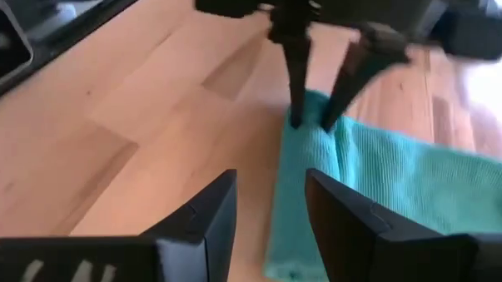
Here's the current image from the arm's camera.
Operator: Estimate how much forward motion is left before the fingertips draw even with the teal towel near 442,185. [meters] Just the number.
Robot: 0.092
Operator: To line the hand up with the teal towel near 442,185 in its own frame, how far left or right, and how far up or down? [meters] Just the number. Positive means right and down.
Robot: [+0.148, +0.059]
